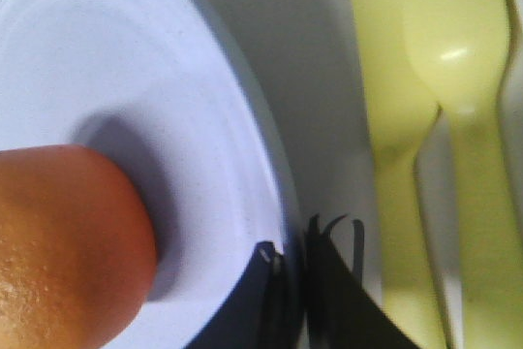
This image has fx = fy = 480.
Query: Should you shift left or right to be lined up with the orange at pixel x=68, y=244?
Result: Left.
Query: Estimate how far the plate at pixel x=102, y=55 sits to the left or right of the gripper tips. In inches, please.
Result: 3 inches left.
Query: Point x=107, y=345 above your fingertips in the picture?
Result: No.
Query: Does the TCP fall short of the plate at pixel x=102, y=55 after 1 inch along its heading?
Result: Yes.
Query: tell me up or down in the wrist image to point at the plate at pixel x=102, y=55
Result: Up.
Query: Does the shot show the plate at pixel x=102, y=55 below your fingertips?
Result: No.
